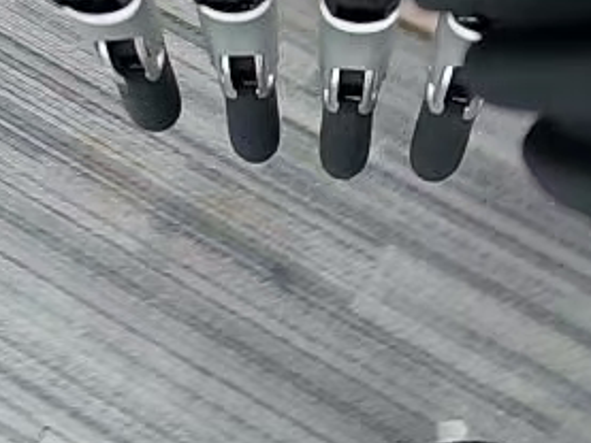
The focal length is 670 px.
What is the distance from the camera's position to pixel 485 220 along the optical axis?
65.1 cm

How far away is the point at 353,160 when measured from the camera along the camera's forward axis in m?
0.199

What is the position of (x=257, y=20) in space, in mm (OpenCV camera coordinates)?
(-9, -46, 167)

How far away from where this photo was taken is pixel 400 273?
0.635 meters

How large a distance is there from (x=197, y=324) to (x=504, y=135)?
350 mm

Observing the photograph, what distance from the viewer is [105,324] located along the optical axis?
622 mm

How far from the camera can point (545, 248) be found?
64.4 cm

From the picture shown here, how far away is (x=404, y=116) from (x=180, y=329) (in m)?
0.301

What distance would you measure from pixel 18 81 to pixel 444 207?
43.5 centimetres

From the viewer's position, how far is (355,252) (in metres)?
0.641

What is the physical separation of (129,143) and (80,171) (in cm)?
5.4

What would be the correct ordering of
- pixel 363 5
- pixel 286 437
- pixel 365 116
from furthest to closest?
pixel 286 437
pixel 365 116
pixel 363 5

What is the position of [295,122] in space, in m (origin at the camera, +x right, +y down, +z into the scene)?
(0.001, -0.094, 0.681)

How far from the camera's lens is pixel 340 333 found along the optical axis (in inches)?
24.31

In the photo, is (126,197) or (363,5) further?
(126,197)

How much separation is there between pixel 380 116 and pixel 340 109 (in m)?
0.509

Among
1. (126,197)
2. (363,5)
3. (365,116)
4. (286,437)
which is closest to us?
(363,5)

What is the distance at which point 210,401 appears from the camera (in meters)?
0.599

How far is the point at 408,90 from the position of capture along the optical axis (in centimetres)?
69.1

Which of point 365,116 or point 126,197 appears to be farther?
point 126,197

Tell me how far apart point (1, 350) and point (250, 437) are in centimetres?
24.8

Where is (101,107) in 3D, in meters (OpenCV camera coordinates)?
(-0.189, -0.108, 0.687)

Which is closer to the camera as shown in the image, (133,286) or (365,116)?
(365,116)
